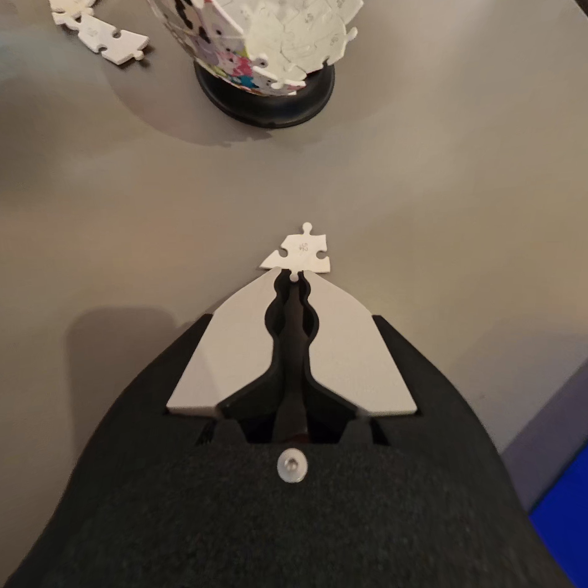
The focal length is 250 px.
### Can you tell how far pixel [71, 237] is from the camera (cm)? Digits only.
13.3

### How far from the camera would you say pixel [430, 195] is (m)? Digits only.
0.166

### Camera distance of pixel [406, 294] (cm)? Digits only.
15.3

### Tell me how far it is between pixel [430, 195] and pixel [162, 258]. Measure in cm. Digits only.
17.2

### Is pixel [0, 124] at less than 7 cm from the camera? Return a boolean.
False

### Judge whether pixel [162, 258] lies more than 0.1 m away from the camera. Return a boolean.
True

